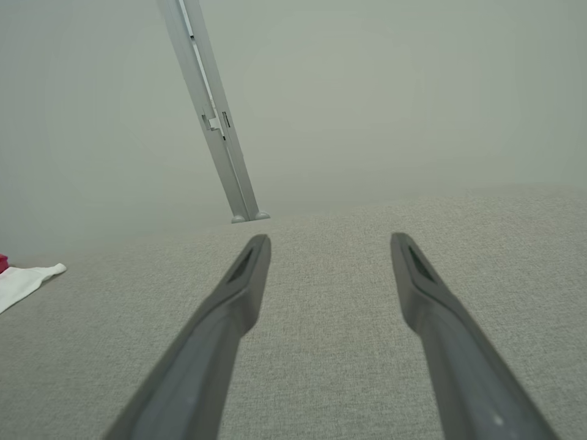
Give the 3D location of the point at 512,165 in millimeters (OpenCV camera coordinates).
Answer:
(529, -133, 688)

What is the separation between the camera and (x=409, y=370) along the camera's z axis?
0.212 meters

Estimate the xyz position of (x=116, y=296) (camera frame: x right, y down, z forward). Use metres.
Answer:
(-0.207, 0.090, 0.367)

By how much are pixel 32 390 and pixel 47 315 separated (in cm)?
11.6

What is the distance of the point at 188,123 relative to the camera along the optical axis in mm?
724

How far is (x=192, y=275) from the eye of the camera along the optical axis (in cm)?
37.2

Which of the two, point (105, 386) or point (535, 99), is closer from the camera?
point (105, 386)

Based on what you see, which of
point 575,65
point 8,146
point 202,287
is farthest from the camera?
point 8,146

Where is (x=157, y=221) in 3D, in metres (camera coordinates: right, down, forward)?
(-0.376, 0.005, 0.867)

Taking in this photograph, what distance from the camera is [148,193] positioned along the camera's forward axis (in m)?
0.826

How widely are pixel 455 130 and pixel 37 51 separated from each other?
946 mm

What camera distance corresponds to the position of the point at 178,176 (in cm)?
79.4

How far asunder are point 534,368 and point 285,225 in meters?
0.327

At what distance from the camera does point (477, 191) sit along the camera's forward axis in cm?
44.4

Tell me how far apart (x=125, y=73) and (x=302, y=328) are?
2.300ft

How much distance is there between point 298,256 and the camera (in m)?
0.363

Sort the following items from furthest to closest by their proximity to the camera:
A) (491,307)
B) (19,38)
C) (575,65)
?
1. (19,38)
2. (575,65)
3. (491,307)

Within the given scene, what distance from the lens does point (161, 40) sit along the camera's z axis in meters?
0.644

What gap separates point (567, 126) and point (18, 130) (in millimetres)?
1317

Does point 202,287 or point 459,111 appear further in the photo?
point 459,111

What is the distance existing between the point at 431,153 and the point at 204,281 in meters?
0.594

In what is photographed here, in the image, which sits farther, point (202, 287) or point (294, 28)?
point (294, 28)

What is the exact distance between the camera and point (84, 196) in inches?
33.48
